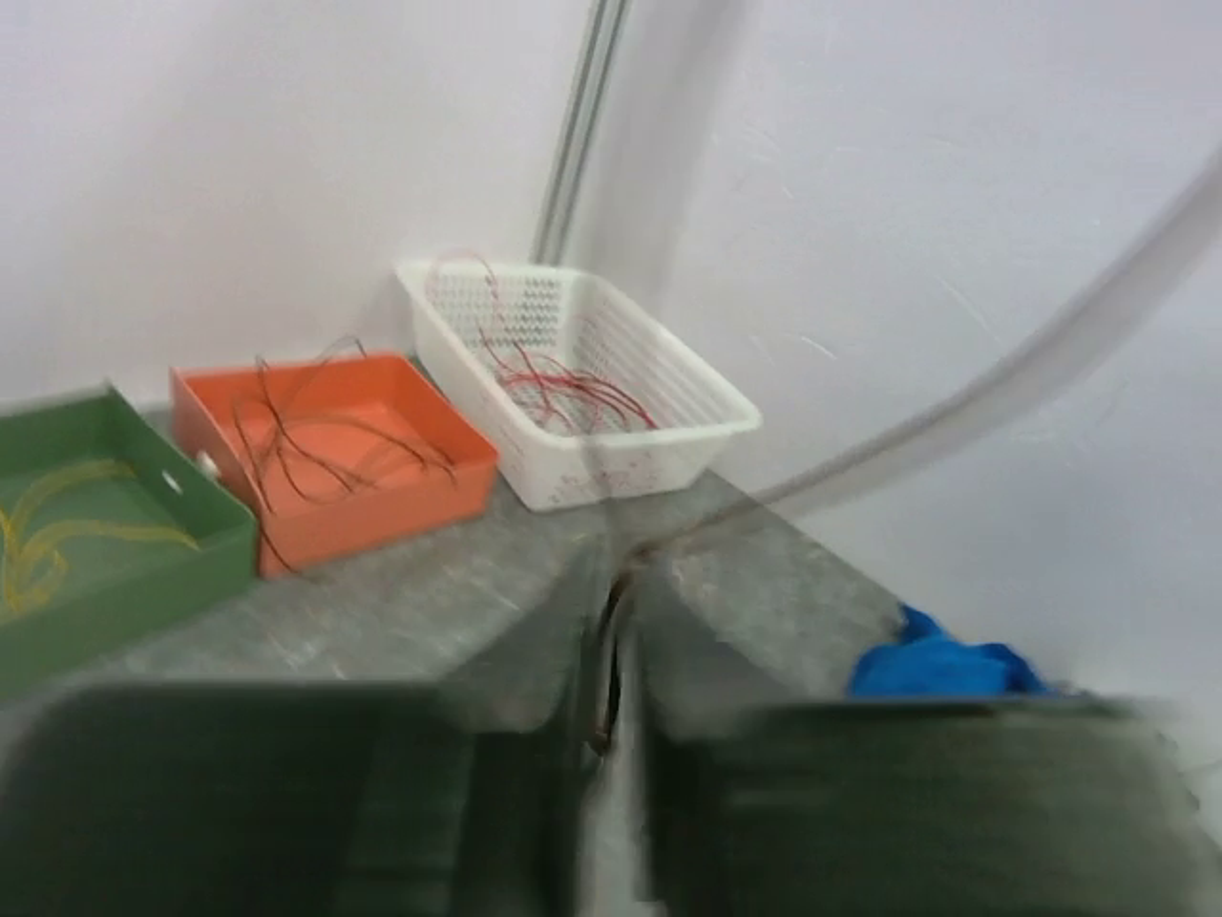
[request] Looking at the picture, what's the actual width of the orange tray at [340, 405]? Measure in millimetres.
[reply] roughly 206 mm
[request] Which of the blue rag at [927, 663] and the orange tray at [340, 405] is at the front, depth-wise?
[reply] the blue rag
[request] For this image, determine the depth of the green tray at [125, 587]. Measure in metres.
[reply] roughly 0.419 m
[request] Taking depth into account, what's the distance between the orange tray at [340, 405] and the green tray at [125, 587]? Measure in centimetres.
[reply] roughly 30.6 cm
